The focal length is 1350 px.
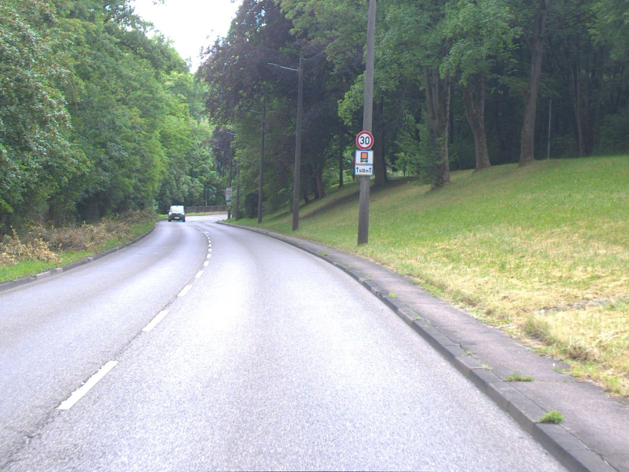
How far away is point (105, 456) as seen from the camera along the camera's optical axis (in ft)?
27.5

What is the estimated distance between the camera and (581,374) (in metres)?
11.7

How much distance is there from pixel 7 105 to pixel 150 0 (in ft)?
118

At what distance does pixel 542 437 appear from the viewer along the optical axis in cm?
888

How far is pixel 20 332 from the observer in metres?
16.1

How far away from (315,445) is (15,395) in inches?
123

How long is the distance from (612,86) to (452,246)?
45.7 meters

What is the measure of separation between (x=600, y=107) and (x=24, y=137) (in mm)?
48891

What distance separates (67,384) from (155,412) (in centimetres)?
169

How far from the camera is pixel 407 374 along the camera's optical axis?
12478 mm

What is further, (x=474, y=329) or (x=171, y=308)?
(x=171, y=308)

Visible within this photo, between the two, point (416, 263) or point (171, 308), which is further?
point (416, 263)

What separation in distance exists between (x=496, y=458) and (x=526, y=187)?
134 ft

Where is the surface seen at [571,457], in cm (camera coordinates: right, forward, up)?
(154, 807, -132)

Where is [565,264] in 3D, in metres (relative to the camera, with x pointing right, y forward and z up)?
(4.51, 24.29, -0.50)

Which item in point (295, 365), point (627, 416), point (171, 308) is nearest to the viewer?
point (627, 416)

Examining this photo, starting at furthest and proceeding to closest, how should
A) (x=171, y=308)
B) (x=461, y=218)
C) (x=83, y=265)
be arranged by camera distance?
(x=461, y=218) > (x=83, y=265) > (x=171, y=308)

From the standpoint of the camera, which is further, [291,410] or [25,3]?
[25,3]

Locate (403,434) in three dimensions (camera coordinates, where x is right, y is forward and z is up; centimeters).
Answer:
(61, 929, -136)

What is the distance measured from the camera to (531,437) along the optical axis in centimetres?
913

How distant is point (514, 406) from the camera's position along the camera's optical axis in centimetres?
1011

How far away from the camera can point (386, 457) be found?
8426 millimetres

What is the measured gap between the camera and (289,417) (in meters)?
9.93
